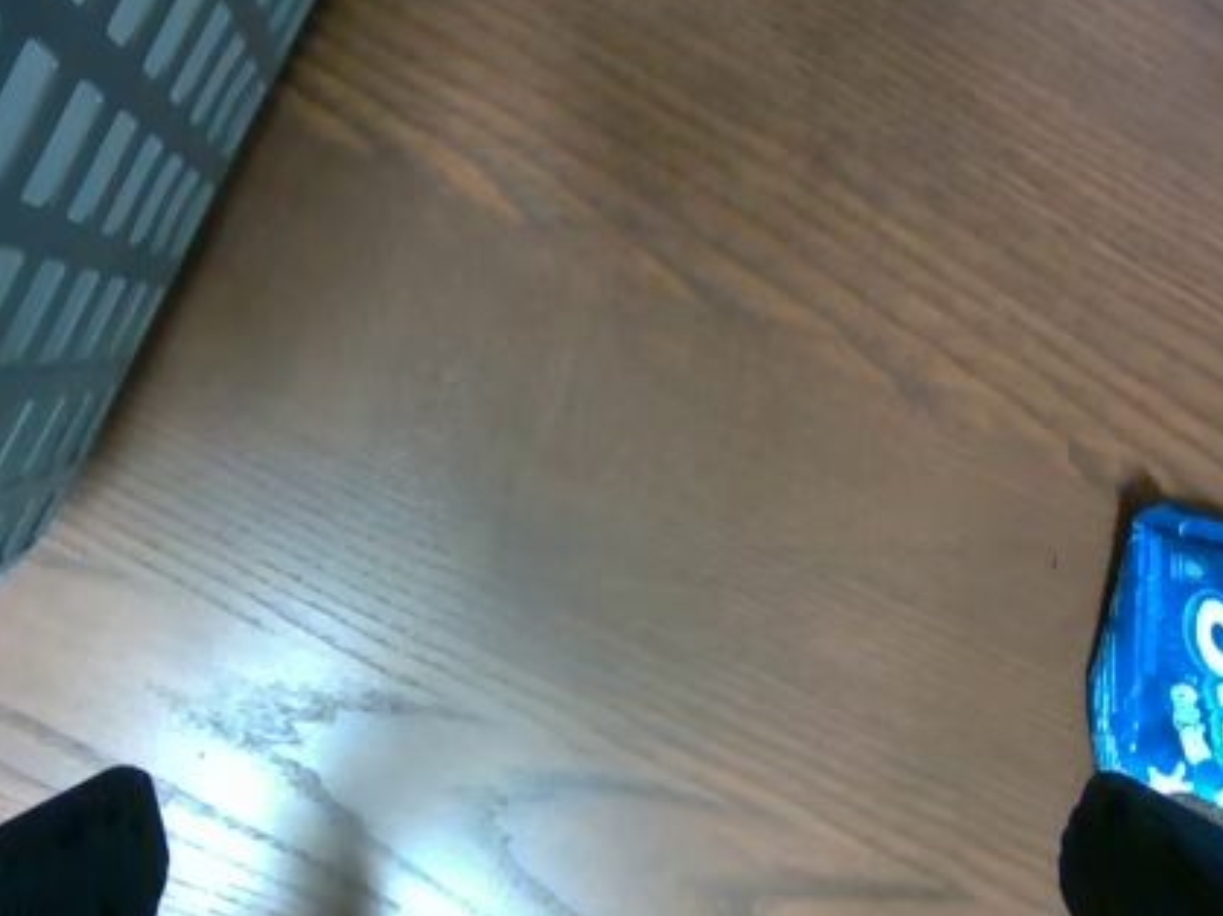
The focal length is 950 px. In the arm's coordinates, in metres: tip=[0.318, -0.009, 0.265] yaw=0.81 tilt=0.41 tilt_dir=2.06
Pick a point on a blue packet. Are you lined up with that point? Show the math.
Blue packet: pixel (1169, 722)
Going straight down, the gripper lands at: (508, 529)
Error right in the image ≈ 0.270 m
Error up in the image ≈ -0.080 m
Image right, in the arm's axes = (cos(yaw), sin(yaw)) = (cos(0.81), sin(0.81)) = (0.689, 0.724)
Image up, in the arm's axes = (-sin(yaw), cos(yaw)) = (-0.724, 0.689)
Move = error right × image right + error up × image up = 0.270 × (0.689, 0.724) + (-0.080) × (-0.724, 0.689) = (0.244, 0.140) m
Target = tip + move = (0.318, -0.009) + (0.244, 0.140) = (0.562, 0.131) m
Length of the move = √(0.244² + 0.140²) = 0.281 m
Lined up (within 0.02 m)? 0.281 ≥ 0.02, so no
